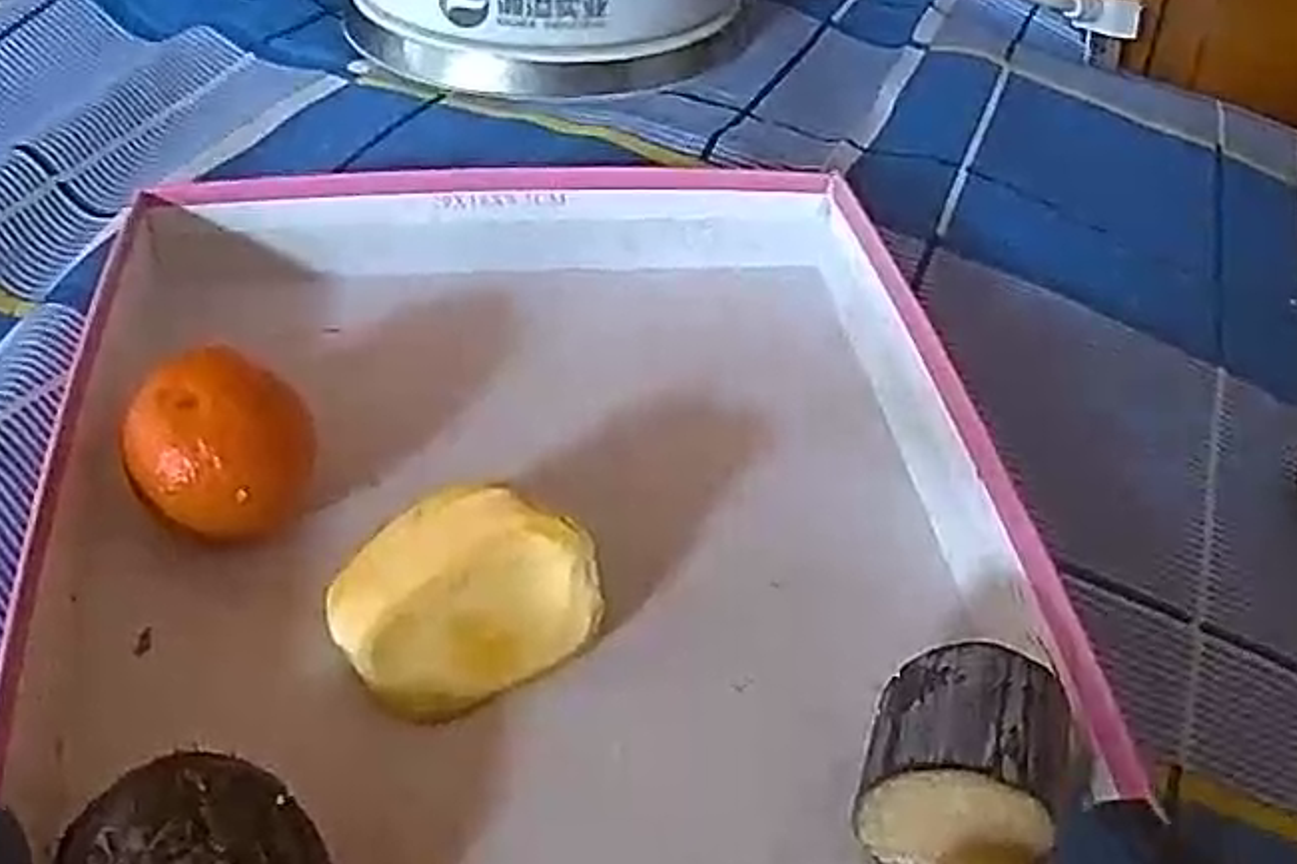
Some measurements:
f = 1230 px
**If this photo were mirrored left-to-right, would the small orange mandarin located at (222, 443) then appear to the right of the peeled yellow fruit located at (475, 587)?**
yes

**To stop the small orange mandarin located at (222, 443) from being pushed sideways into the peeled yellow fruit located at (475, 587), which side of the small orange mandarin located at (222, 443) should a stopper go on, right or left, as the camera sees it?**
right

